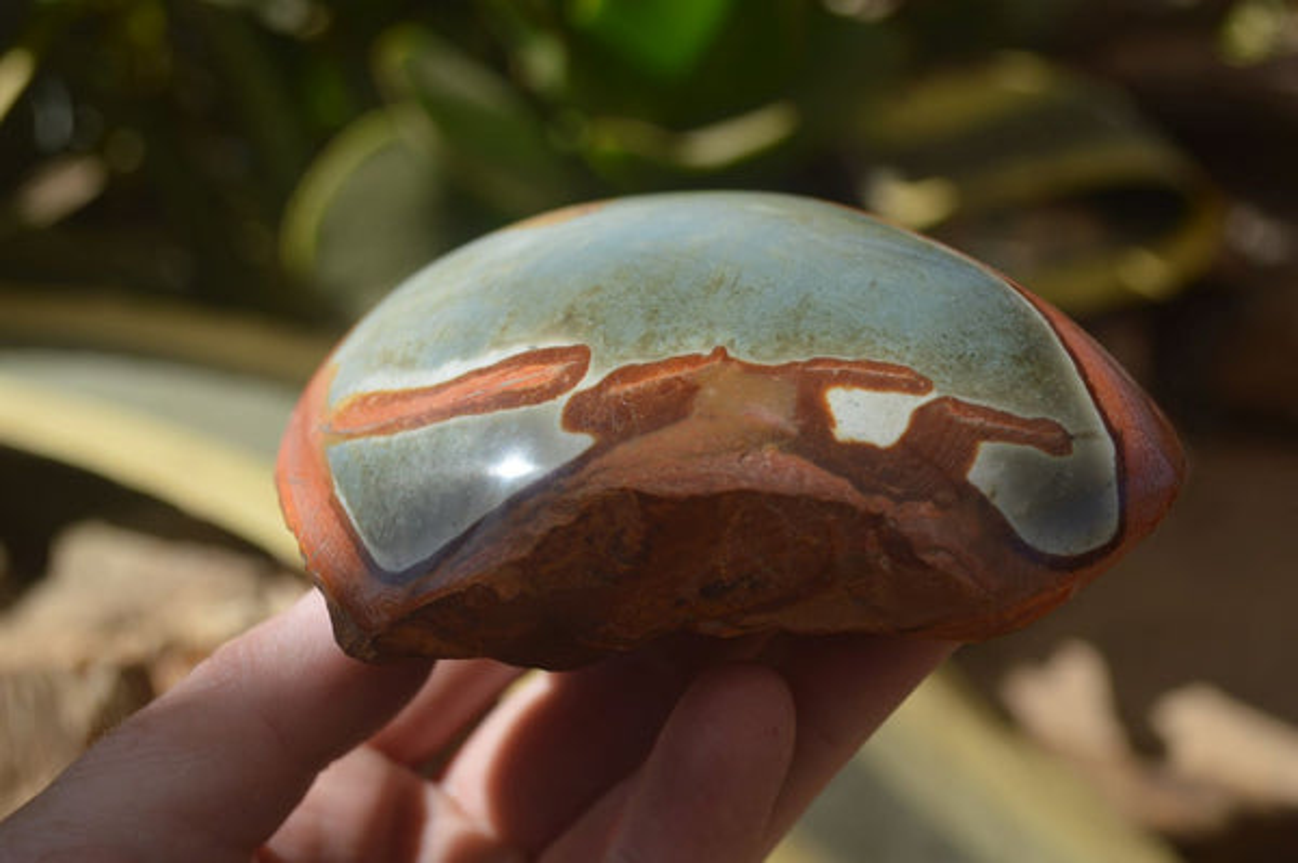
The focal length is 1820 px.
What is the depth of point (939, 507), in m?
0.20
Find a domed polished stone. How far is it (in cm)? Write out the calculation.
Location: (708, 440)
Edges: (280, 459), (1169, 427)
Apparent size = sqrt((1169 - 280)**2 + (459 - 427)**2) = 890 px
True size ~ 10.0 cm
Depth = focal length * true size / apparent size = 1820 * 10.0 / 890 = 20.4 cm
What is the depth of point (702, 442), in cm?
19.9
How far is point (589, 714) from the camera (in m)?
0.25
